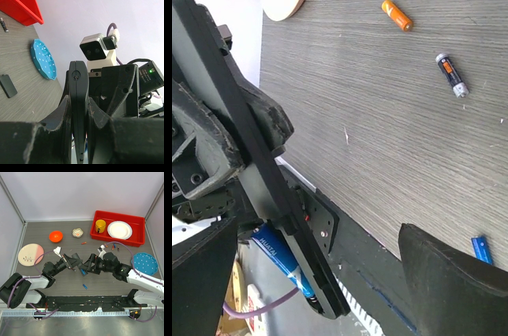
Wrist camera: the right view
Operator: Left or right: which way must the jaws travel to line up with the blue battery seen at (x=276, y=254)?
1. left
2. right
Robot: 1
